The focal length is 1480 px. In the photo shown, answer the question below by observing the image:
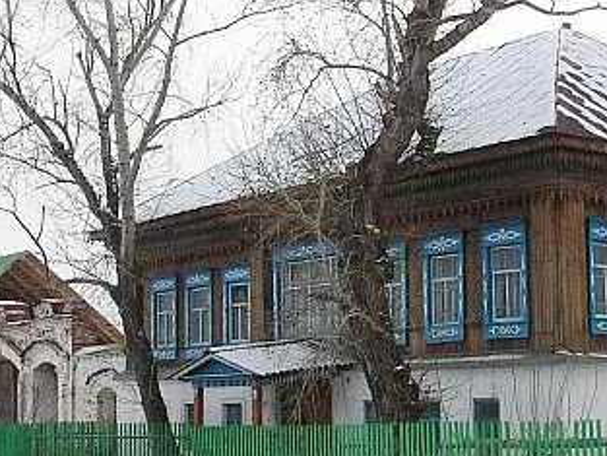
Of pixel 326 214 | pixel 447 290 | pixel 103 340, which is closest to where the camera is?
pixel 326 214

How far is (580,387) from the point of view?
87.7 ft

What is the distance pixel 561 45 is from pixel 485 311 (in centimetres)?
758

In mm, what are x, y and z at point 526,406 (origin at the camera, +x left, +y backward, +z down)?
(-4087, -27011, 3270)

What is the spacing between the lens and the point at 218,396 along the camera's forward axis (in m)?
35.6

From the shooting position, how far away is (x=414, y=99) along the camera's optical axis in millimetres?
23888

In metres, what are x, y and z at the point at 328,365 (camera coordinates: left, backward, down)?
(-0.52, -30.58, 2.86)

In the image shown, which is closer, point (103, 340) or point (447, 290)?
point (447, 290)

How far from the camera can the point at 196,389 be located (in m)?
36.4

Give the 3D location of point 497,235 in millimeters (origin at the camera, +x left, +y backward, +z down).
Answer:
(-3683, -28034, 148)

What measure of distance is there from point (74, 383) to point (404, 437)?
74.0 ft

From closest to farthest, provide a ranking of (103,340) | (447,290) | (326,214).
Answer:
(326,214) → (447,290) → (103,340)

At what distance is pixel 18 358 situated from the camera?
4239 cm

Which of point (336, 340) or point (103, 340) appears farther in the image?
point (103, 340)

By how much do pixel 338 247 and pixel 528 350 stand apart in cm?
466

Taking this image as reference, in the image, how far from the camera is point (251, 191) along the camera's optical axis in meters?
30.7

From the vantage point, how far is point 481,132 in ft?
93.3

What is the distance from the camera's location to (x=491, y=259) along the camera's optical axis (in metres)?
28.2

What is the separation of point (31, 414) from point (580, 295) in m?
20.8

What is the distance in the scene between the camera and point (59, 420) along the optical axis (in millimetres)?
43241

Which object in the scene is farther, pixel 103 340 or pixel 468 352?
pixel 103 340

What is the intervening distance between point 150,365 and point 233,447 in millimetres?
5337

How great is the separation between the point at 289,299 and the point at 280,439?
9.57 m
